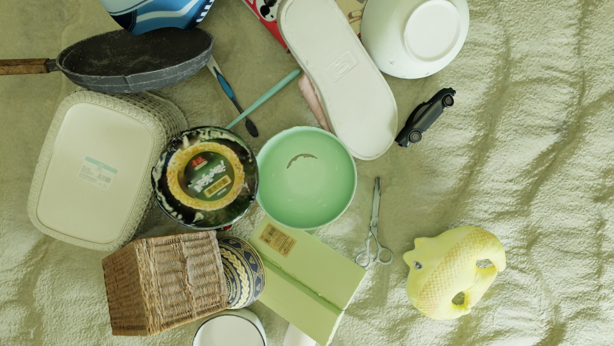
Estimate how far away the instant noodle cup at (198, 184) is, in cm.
61.8
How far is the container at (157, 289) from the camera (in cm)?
61.4
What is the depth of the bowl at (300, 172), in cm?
65.9
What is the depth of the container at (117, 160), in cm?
63.5
